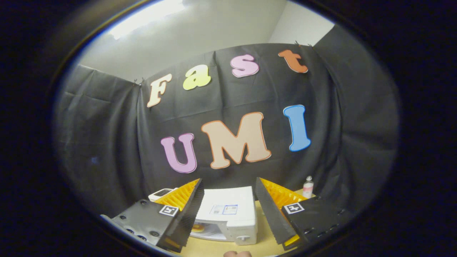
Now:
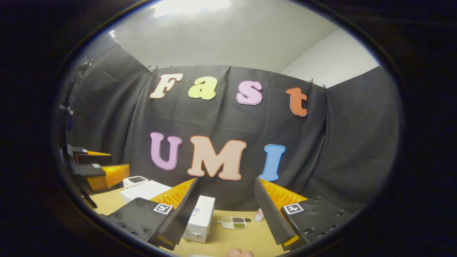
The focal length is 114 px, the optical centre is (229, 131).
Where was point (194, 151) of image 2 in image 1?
[210, 141]
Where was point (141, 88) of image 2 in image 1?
[135, 102]
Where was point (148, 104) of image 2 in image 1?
[148, 113]
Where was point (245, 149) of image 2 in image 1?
[263, 120]
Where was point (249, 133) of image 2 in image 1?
[260, 102]
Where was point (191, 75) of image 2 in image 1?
[180, 71]
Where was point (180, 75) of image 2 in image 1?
[169, 75]
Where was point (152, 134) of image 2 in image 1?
[162, 141]
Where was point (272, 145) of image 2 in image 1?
[290, 107]
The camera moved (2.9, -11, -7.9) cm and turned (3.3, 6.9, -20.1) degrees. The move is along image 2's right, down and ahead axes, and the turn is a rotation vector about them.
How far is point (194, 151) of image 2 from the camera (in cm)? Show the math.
Same point in image 1: (210, 141)
Lens distortion: too large to triangulate
Depth ≈ 75.3 cm
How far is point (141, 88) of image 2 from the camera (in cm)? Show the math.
Same point in image 1: (135, 102)
Lens distortion: too large to triangulate
Depth ≈ 81.2 cm
